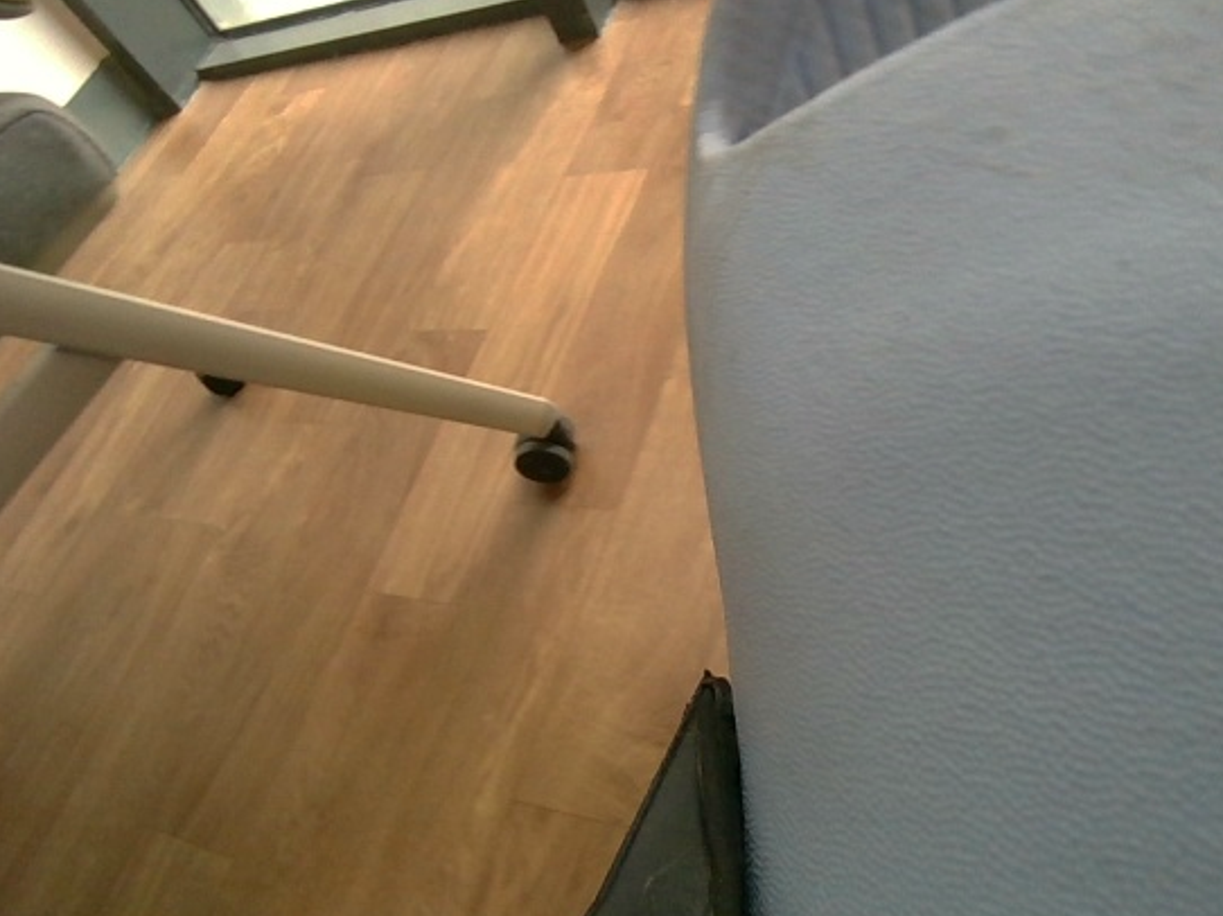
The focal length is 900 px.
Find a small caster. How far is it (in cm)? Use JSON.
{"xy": [544, 459], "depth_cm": 74.1}
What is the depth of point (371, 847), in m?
0.66
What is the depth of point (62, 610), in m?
0.95
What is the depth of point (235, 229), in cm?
117.8
